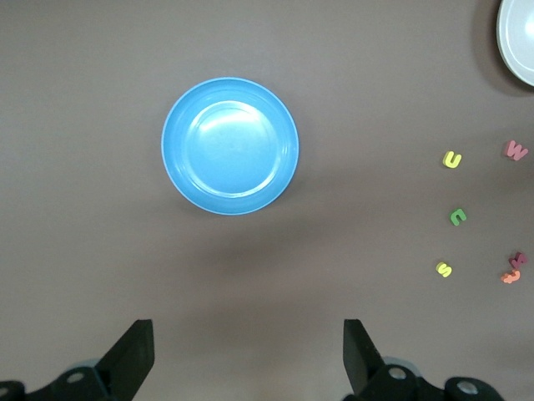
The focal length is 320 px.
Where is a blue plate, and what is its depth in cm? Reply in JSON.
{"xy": [230, 139], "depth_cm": 48.2}
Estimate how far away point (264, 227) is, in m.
0.52
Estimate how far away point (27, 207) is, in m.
0.49
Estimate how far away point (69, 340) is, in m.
0.54
